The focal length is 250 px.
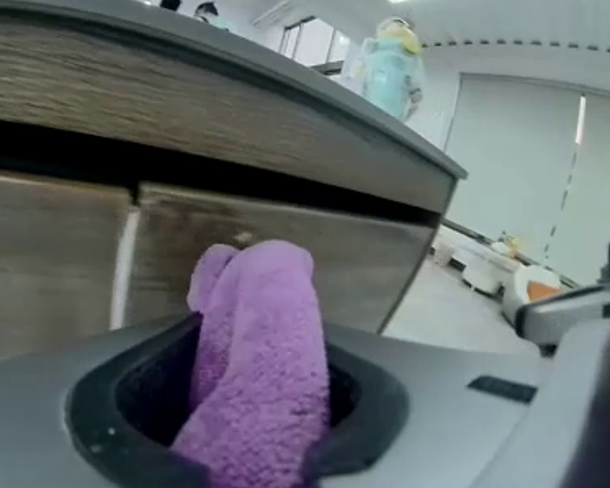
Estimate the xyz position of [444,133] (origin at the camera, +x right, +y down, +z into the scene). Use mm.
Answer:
(2104, -1473, 3382)

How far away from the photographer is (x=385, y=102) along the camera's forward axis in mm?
340

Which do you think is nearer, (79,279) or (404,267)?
(79,279)

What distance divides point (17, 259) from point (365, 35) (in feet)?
14.81

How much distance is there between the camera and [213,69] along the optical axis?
9.7 cm

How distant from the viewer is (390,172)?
0.745ft

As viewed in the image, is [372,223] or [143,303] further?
[372,223]

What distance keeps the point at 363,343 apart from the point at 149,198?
121 mm

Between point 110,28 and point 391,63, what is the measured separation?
0.39 m

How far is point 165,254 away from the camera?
138 mm

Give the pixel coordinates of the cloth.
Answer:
(259, 390)

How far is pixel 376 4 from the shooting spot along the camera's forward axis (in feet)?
7.58

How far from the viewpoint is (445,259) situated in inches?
122.39

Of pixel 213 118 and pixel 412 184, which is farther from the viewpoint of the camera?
pixel 412 184

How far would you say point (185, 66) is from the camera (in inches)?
3.46

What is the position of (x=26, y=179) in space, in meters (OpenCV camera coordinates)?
(-0.131, -0.025, 0.067)

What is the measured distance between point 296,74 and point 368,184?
11.7 cm

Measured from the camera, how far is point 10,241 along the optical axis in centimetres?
7.2
